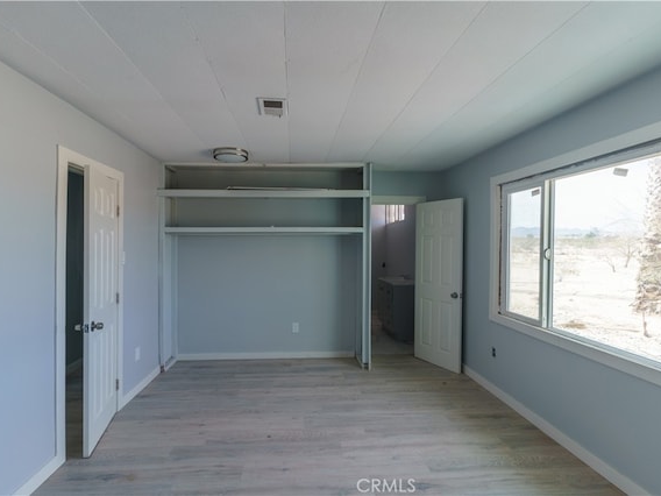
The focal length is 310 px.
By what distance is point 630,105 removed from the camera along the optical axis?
6.06ft

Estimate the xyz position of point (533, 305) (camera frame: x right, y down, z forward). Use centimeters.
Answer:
(173, 49, 271)

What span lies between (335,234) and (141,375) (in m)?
2.58

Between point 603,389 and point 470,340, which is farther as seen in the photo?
point 470,340

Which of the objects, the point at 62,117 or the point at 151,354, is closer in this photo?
the point at 62,117

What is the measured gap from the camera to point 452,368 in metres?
3.63

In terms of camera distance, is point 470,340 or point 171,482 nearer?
point 171,482

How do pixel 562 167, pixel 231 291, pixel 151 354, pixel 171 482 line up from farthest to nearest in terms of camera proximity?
1. pixel 231 291
2. pixel 151 354
3. pixel 562 167
4. pixel 171 482

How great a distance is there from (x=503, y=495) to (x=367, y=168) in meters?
3.02

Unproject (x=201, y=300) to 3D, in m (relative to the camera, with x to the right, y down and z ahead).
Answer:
(-1.62, 0.66, 3.82)

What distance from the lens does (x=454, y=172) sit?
12.6 feet

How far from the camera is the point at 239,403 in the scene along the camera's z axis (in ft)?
9.16

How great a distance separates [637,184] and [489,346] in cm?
189

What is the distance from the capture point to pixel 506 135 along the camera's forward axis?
270 cm

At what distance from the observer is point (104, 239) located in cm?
230

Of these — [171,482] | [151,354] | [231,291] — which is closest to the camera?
[171,482]

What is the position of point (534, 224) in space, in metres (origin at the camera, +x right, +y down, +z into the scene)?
(1.74, -0.20, 2.70)

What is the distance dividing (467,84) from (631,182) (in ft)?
3.91

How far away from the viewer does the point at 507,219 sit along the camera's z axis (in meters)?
3.00

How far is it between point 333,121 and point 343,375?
2.62 m

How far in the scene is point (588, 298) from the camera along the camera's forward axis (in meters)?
2.28

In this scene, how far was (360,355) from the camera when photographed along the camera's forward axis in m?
3.78

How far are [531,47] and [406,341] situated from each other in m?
4.10
